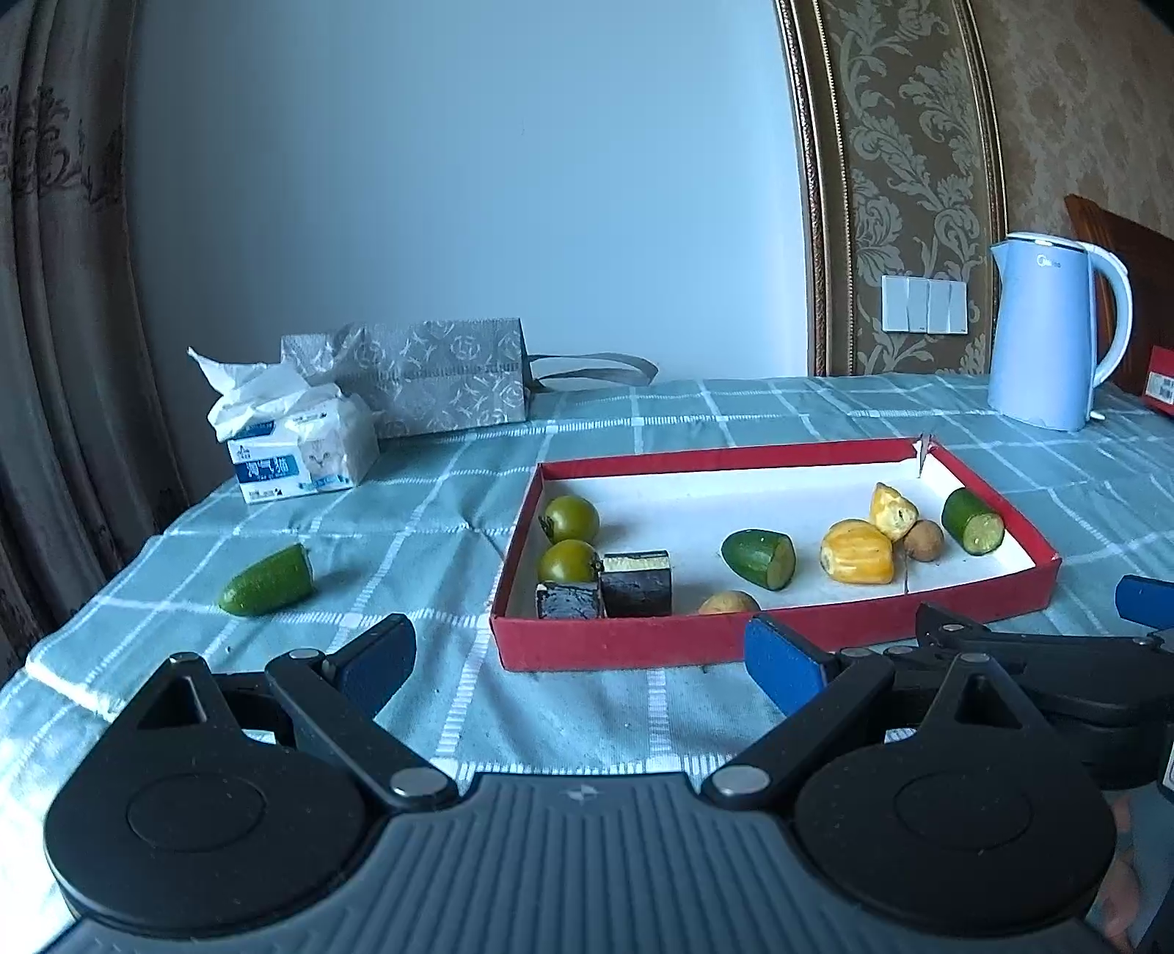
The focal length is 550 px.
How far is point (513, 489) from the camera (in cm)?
45.5
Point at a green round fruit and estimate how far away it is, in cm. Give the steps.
Pixel: (569, 518)
Endpoints: (539, 519), (599, 518)
Size in pixels = sqrt((599 - 539)^2 + (519 - 518)^2) = 60 px
Physical size: about 3.8 cm
Depth = focal length * physical size / size in pixels = 550 * 3.8 / 60 = 34.8 cm
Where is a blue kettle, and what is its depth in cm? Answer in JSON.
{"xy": [1045, 372], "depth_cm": 46.7}
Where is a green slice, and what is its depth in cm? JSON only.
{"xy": [279, 581], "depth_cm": 31.0}
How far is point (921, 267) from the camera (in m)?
0.707
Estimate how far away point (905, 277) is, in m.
0.712
